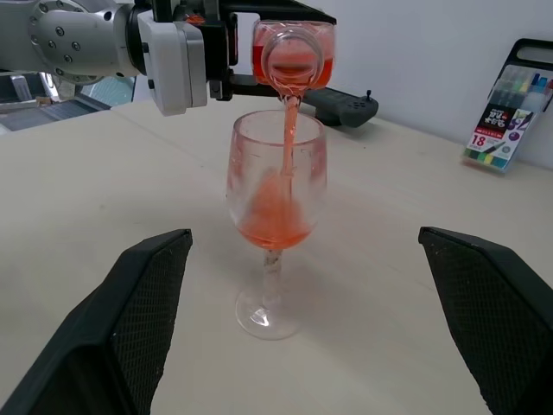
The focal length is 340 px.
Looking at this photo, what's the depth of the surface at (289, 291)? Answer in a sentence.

In camera coordinates, the surface at (289, 291) has a depth of 12.6 inches.

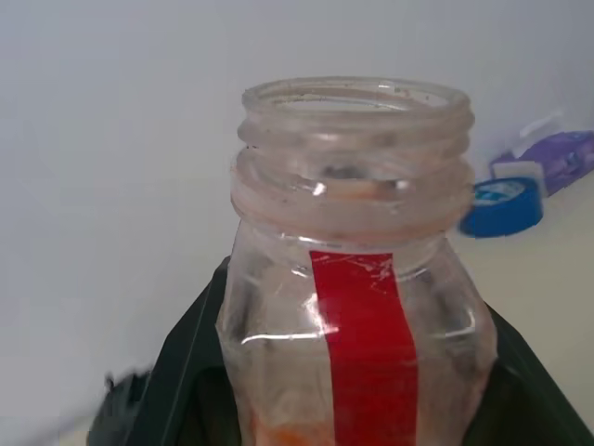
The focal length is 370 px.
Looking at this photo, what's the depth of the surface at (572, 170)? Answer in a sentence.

In camera coordinates, the surface at (572, 170) has a depth of 22.4 inches.

